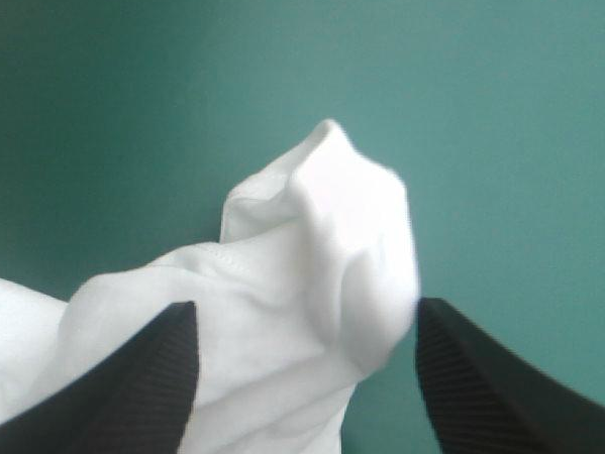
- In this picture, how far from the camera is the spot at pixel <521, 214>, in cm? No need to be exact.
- Its depth is about 19 centimetres.
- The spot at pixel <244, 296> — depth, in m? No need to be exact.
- Roughly 0.14 metres from the viewpoint.
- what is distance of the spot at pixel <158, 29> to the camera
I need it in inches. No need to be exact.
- Depth: 7 inches.
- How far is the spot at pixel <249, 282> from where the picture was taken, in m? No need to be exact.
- I'd estimate 0.14 metres.
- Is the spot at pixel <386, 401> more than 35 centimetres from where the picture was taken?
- no
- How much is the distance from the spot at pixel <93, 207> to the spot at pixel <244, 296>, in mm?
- roughly 78 millimetres
